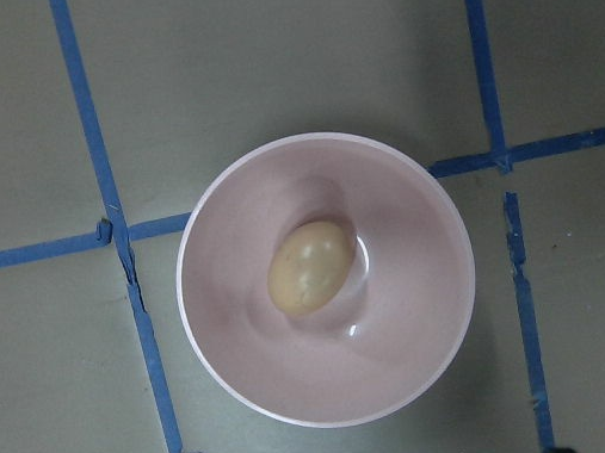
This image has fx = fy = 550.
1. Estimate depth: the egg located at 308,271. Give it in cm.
30.3 centimetres
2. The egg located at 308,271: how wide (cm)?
4.0 centimetres
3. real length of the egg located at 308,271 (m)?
0.058 metres
